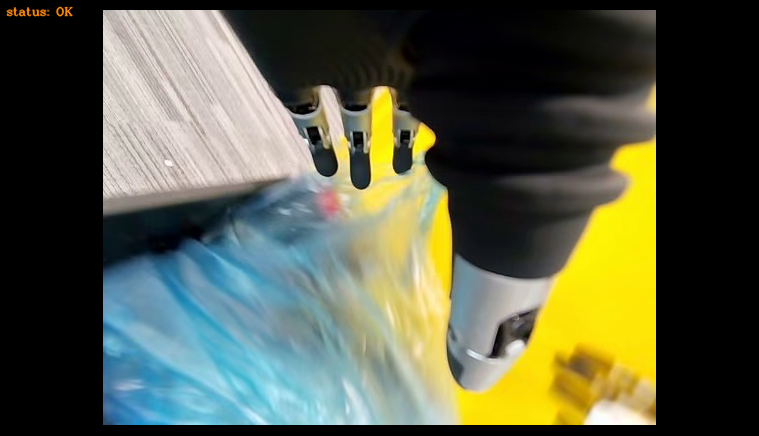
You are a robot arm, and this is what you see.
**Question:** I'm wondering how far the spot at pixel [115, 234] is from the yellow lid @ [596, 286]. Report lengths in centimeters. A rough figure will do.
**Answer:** They're about 36 centimetres apart.

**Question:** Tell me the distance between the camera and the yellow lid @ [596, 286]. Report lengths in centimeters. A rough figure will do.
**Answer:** I'd say 25 centimetres.

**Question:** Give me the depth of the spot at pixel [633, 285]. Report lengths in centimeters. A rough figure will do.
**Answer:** The depth is 24 centimetres.

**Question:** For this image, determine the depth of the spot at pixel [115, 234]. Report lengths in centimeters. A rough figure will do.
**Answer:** That's 12 centimetres.

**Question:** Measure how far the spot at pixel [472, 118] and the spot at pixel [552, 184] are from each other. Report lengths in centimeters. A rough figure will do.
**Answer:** 2 centimetres

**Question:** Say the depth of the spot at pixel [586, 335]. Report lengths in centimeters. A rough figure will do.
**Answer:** It's 25 centimetres away.

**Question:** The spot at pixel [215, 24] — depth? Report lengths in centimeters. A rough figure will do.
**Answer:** Close to 81 centimetres.

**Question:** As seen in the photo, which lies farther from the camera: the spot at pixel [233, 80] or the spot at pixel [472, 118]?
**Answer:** The more distant is the spot at pixel [233, 80].

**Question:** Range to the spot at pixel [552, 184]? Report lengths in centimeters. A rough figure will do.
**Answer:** It's about 5 centimetres away.

